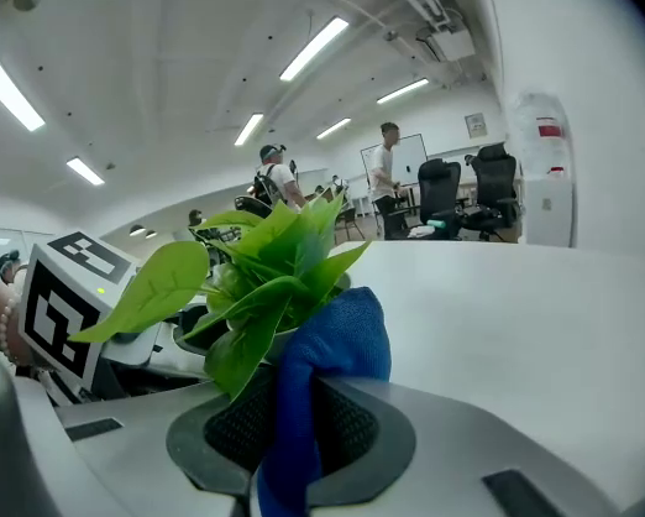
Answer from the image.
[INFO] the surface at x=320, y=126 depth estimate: 5.00 m
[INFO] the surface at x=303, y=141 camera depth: 5.26 m
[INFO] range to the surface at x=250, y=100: 3.09 m
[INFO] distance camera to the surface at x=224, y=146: 4.04 m
